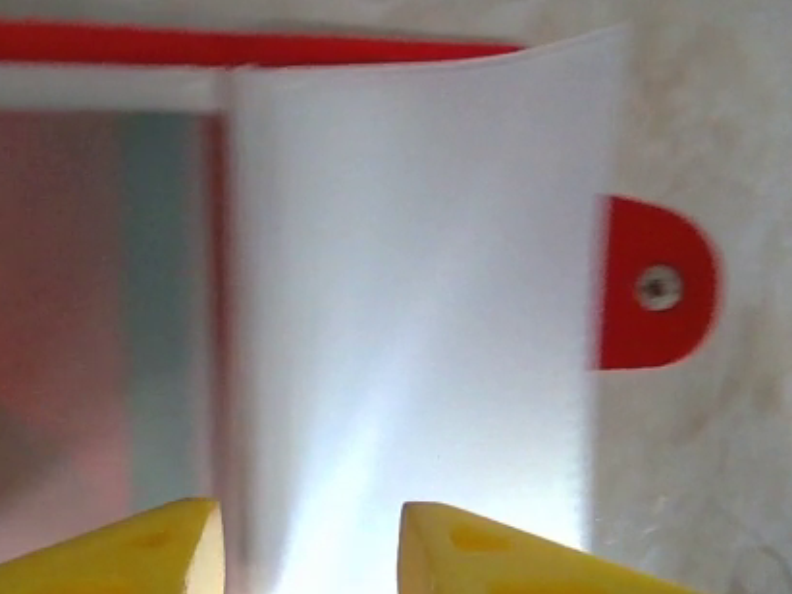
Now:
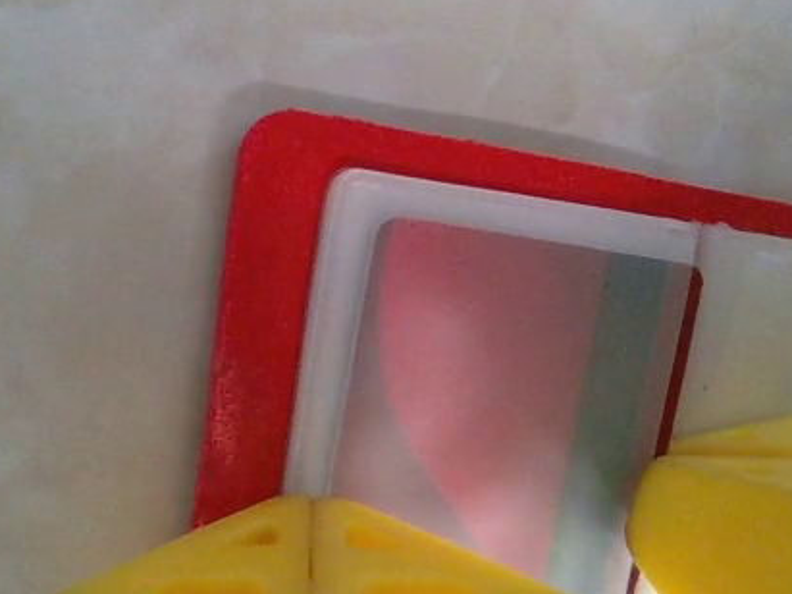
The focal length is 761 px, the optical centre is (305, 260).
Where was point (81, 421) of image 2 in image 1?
out of view
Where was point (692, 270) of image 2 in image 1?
[218, 116]
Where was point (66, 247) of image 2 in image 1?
out of view
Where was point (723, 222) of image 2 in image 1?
[251, 63]
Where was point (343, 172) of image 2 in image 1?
out of view
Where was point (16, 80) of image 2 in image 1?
out of view
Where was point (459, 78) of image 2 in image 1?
out of view
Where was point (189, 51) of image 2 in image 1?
out of view
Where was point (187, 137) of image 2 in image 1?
out of view
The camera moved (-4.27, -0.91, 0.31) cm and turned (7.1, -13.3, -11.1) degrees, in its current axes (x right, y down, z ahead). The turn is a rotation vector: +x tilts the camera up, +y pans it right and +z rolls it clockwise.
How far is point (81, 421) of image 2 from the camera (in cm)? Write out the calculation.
Match in image 1: out of view, so can't triangulate
Depth by eye: about 8.8 cm
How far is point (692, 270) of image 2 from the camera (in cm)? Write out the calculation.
Match in image 1: (218, 116)
Lens distortion: small
Without the rotation = (218, 116) rotated by (-7.1, 13.3, 11.1) degrees = (415, 215)
Disparity in x = 415 - 692 = -277 px
Pixels from centre = 415 - 305 = 110 px
Depth = (focal length * move right - pixels from centre * move ahead) / disparity = (761 * (-4.27) - 110 * 0.31) / (-277) = (-3249.47 - 34.1) / (-277) = -3283.57 / (-277) = 11.9 cm
